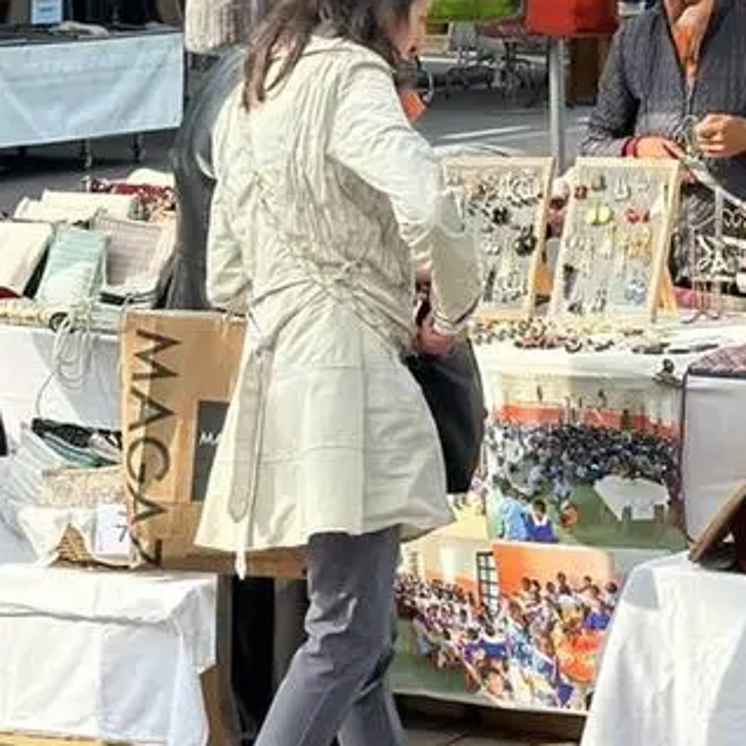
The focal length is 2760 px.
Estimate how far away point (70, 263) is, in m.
6.980
